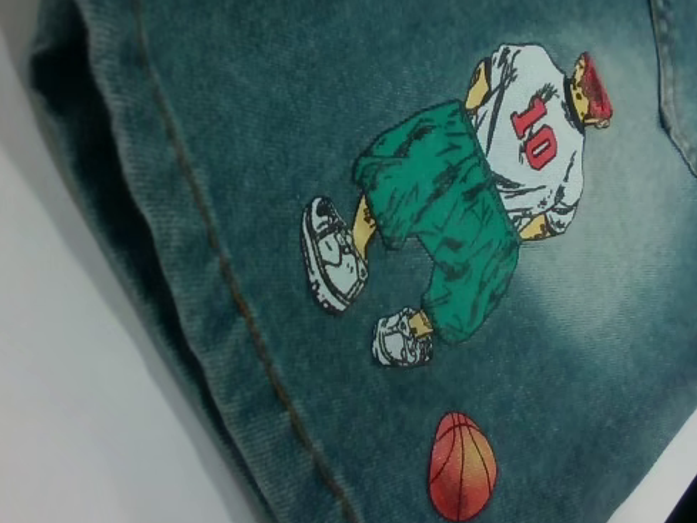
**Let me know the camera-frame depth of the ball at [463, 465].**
~20.9 cm.

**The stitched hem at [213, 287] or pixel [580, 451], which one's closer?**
The stitched hem at [213, 287].

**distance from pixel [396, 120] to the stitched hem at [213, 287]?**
~7.1 cm.

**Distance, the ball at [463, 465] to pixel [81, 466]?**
~10.2 cm.

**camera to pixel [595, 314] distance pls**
~26.6 cm.

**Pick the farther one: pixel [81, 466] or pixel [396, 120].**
Pixel [396, 120].

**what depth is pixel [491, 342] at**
~22.5 cm.

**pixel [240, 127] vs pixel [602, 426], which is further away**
Pixel [602, 426].

